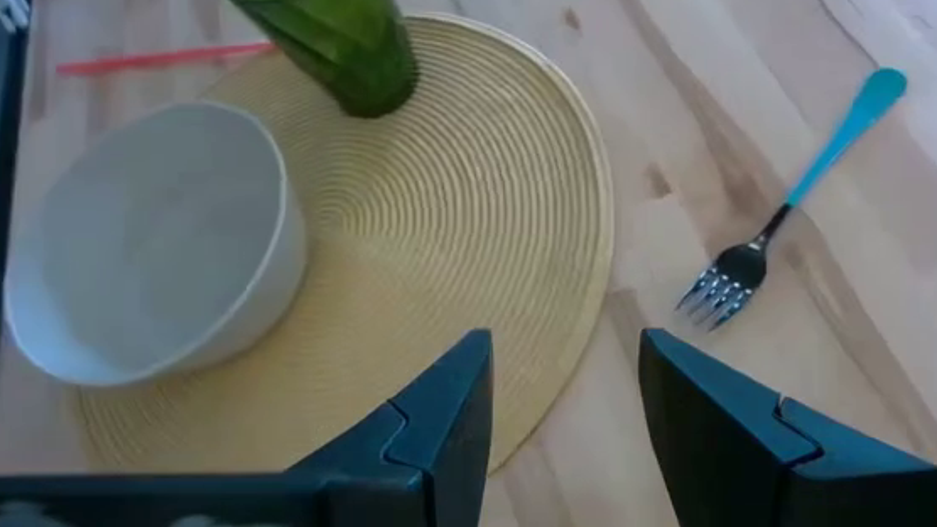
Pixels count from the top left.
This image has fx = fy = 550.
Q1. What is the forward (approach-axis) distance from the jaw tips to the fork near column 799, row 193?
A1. About 20 centimeters, forward only.

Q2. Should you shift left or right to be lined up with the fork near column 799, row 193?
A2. My answer: right.

